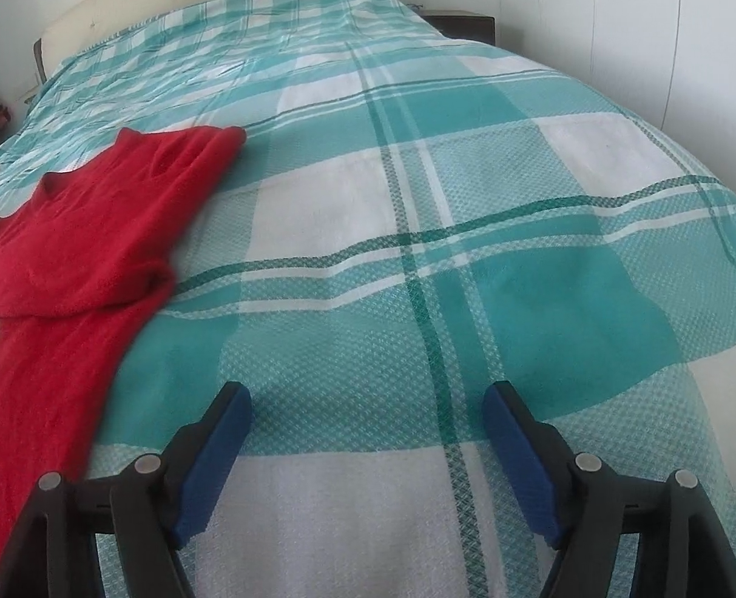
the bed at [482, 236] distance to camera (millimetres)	152
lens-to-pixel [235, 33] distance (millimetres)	940
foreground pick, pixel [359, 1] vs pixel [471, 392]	pixel [471, 392]
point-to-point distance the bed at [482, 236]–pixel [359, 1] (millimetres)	1259
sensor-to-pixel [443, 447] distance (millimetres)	100
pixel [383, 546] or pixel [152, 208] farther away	pixel [152, 208]
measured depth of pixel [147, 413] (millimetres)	115
